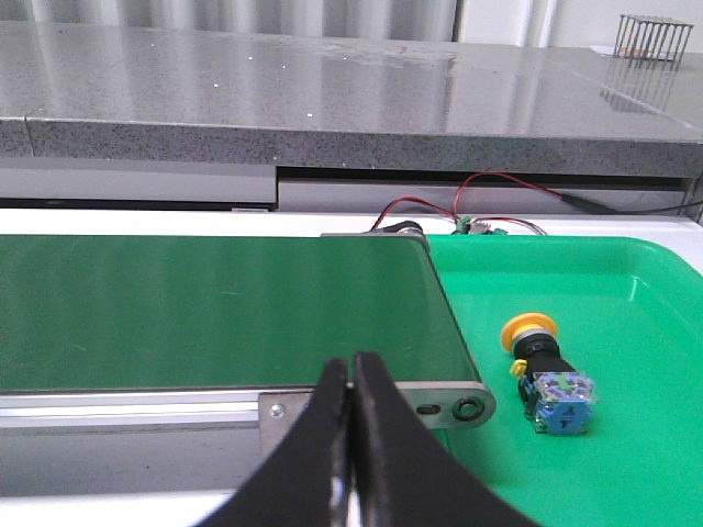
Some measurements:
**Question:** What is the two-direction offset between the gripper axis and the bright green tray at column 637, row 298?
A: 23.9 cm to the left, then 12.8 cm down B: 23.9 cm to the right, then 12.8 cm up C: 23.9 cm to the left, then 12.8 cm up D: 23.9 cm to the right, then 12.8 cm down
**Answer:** D

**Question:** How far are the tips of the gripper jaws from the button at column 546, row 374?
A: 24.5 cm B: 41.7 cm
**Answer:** A

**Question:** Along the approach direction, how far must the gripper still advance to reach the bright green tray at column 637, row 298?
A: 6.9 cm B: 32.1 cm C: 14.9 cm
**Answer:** B

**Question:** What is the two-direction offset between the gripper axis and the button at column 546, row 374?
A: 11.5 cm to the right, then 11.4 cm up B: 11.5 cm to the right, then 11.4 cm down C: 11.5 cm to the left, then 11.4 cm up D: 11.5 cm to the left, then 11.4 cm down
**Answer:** B

